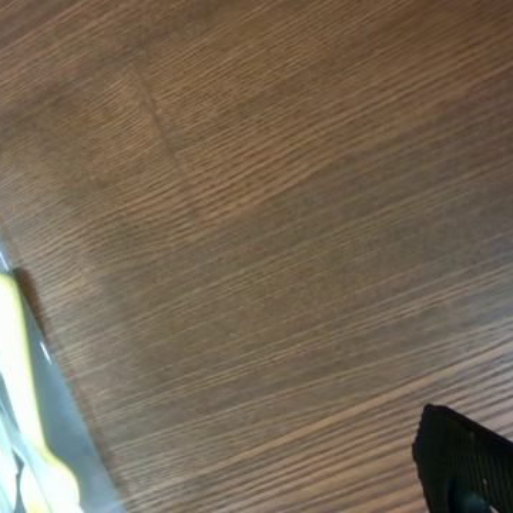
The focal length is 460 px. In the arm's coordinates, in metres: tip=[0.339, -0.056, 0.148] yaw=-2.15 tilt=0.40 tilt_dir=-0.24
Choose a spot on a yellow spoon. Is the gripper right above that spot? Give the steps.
Yellow spoon: pixel (0, 294)
Spot straight below the gripper: (232, 303)
Gap right in the image ≈ -0.133 m
Gap up in the image ≈ 0.003 m
Image right, in the arm's axes = (cos(yaw), sin(yaw)) = (cos(-2.15), sin(-2.15)) = (-0.547, -0.837)
Image up, in the arm's axes = (-sin(yaw), cos(yaw)) = (0.837, -0.547)
Move = gap right × image right + gap up × image up = -0.133 × (-0.547, -0.837) + 0.003 × (0.837, -0.547) = (0.075, 0.110) m
Goal = tip + move = (0.339, -0.056) + (0.075, 0.110) = (0.414, 0.054) m
Length of the move = √(0.075² + 0.110²) = 0.133 m
Lined up (within 0.02 m)? 0.133 ≥ 0.02, so no
